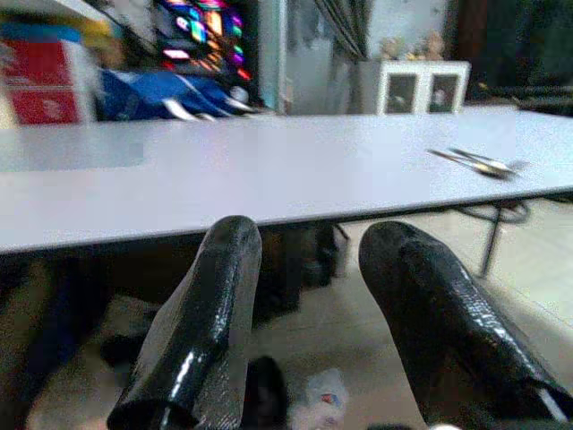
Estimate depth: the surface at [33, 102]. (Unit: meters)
0.873 meters

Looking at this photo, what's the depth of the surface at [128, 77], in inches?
38.5 inches

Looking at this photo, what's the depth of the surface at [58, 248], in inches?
13.6 inches

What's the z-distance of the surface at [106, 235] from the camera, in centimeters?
36.8 centimeters

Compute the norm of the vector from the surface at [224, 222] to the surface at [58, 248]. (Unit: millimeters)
321 millimeters

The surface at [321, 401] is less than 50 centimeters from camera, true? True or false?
false

